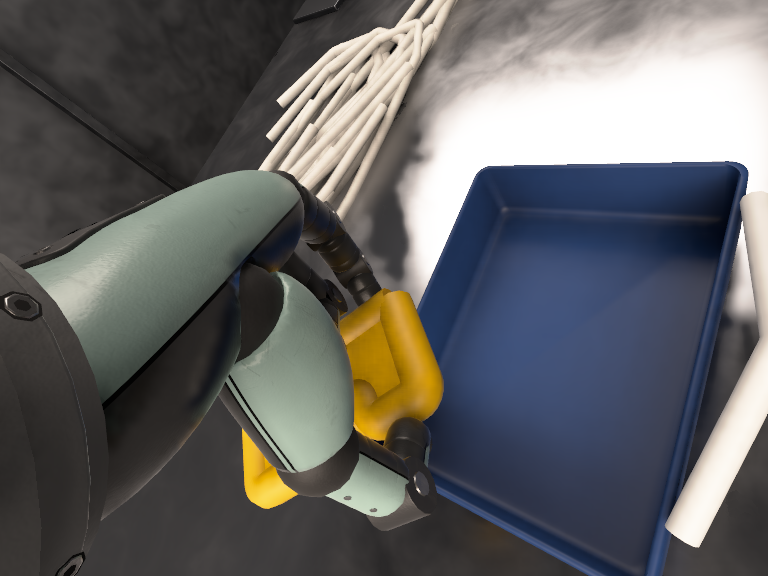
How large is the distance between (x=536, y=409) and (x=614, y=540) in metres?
0.077

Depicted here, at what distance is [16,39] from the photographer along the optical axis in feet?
2.581

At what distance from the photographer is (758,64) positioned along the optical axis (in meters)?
0.310

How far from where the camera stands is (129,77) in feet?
3.051

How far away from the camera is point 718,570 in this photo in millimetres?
204

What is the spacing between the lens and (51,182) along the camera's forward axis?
2.814ft

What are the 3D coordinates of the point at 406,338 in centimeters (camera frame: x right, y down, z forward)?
(0.9, 1.9, 16.7)

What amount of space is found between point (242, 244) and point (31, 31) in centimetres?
104.6

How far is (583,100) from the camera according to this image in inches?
14.89

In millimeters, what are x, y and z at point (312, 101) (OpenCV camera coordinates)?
(-97, -252, 592)

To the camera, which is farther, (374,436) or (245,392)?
(374,436)

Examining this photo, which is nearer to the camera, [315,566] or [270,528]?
[315,566]

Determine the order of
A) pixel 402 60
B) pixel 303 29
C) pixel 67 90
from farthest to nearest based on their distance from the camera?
1. pixel 67 90
2. pixel 303 29
3. pixel 402 60

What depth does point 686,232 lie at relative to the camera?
27.8 cm

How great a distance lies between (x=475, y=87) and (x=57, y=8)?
0.856 m

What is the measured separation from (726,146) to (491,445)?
25.5cm

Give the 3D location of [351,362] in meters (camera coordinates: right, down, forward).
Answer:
(-0.014, 0.031, 0.184)

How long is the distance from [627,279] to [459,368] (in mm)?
125

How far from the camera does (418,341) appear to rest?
16.6cm

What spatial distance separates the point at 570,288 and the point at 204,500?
1.170 feet

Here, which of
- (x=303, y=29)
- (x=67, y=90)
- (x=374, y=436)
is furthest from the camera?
(x=67, y=90)

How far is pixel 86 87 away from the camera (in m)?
0.876

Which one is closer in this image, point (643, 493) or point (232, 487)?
point (643, 493)
